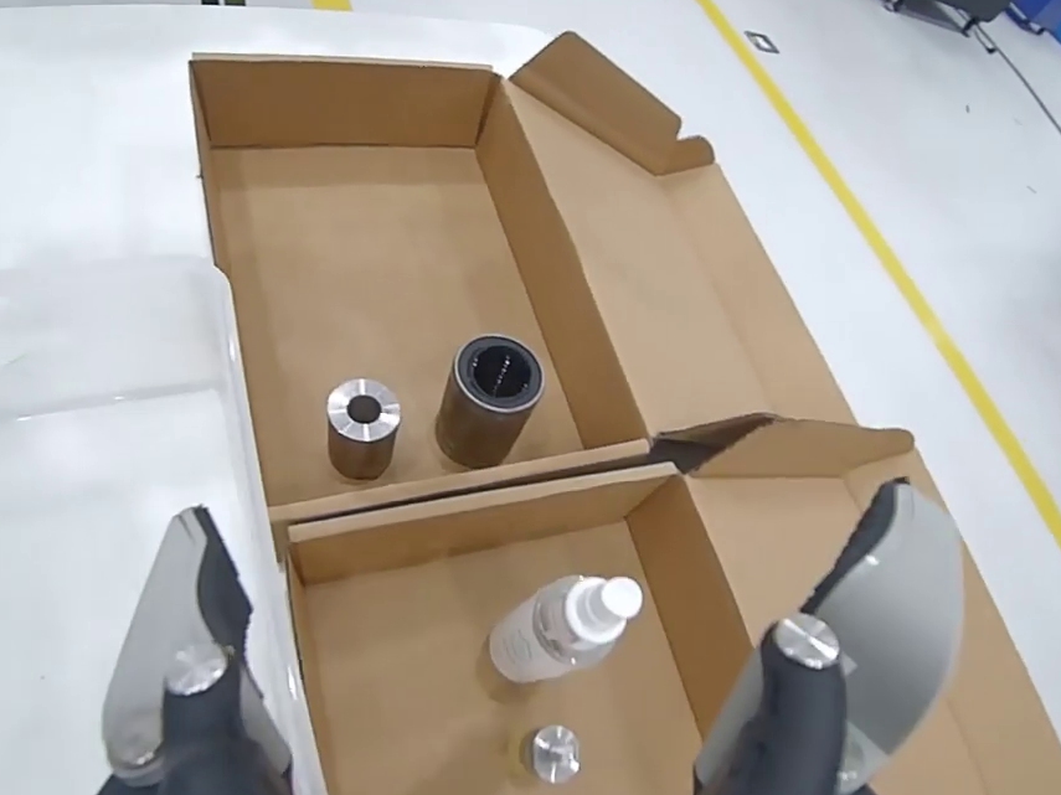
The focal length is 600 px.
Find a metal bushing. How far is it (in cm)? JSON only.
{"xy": [494, 380], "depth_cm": 35.0}
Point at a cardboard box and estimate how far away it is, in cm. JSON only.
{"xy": [550, 199], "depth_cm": 39.9}
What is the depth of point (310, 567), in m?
0.301
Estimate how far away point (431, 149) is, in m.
0.473
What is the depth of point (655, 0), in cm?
200.9
